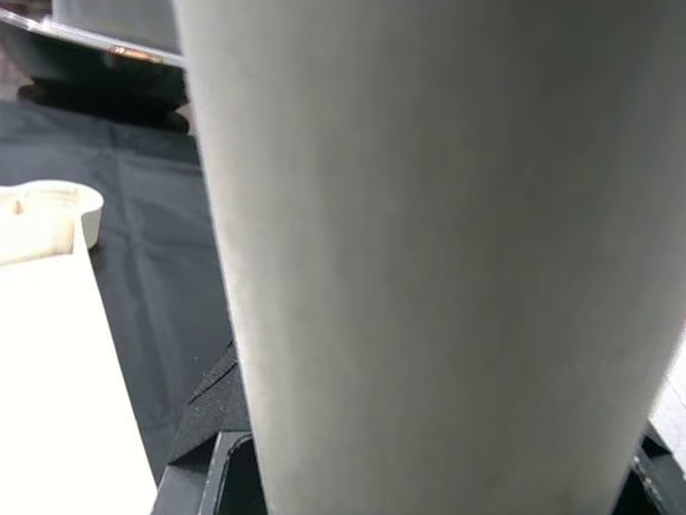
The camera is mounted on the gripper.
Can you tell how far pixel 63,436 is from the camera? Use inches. 8.0 inches
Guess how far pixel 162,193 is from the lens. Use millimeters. 498 millimeters
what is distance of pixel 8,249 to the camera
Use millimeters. 301 millimeters
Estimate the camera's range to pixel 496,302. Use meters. 0.043 meters
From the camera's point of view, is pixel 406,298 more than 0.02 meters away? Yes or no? yes
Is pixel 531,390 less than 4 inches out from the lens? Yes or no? yes
